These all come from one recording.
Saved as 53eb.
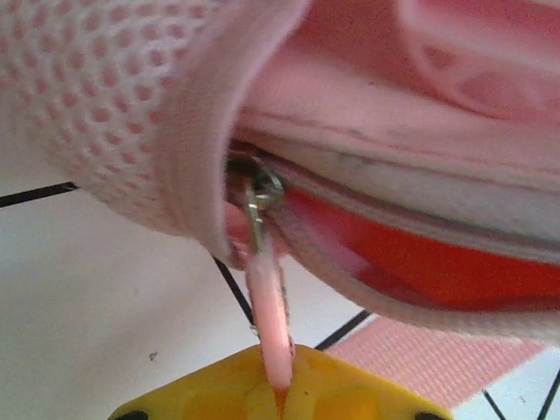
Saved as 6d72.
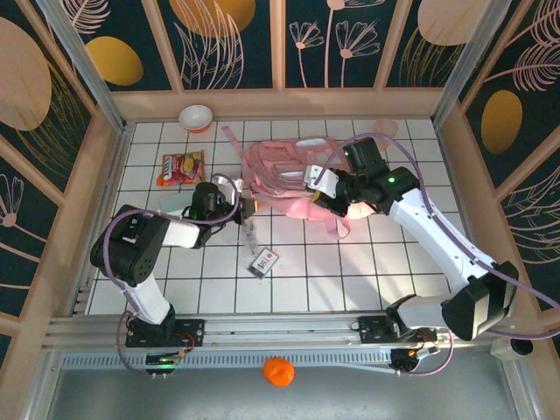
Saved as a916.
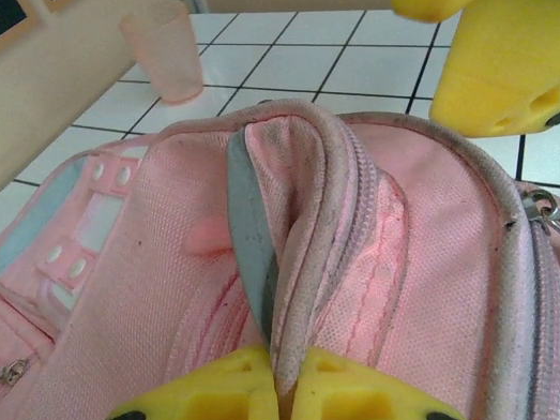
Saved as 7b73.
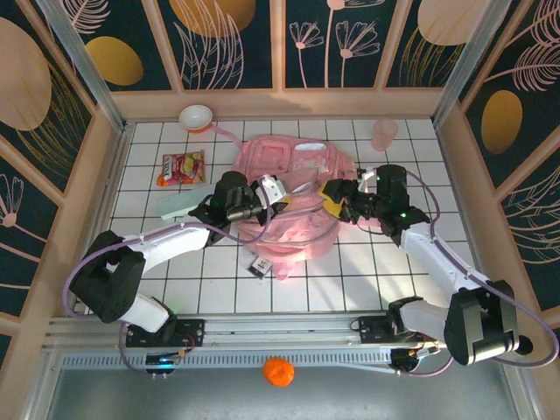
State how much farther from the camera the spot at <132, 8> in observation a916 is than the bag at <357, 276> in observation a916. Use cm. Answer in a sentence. The spot at <132, 8> in observation a916 sits deeper in the scene than the bag at <357, 276> in observation a916, by 54.3 cm.
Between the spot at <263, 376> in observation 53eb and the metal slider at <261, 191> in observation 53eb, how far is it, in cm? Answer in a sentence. The distance of the metal slider at <261, 191> in observation 53eb from the spot at <263, 376> in observation 53eb is about 3.3 cm.
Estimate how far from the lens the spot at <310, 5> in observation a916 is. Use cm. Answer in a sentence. The distance between the camera and the spot at <310, 5> in observation a916 comes out to 64.9 cm.
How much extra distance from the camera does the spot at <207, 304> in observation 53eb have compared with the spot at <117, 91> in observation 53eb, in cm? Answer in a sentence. Relative to the camera, the spot at <207, 304> in observation 53eb is deeper than the spot at <117, 91> in observation 53eb by 9.6 cm.
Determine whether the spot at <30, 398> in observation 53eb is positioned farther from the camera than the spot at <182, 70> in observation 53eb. Yes
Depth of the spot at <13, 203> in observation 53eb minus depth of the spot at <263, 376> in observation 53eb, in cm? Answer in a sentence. The spot at <13, 203> in observation 53eb sits deeper in the scene than the spot at <263, 376> in observation 53eb, by 6.4 cm.
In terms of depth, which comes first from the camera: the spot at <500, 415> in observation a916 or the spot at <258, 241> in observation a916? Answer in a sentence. Checking the spot at <500, 415> in observation a916 against the spot at <258, 241> in observation a916, the one with less depth is the spot at <500, 415> in observation a916.
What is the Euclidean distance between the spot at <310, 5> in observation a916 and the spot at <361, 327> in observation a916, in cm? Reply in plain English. Straight-line distance, the spot at <310, 5> in observation a916 to the spot at <361, 327> in observation a916: 65.2 cm.
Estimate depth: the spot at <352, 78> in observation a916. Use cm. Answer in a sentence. The depth of the spot at <352, 78> in observation a916 is 47.1 cm.
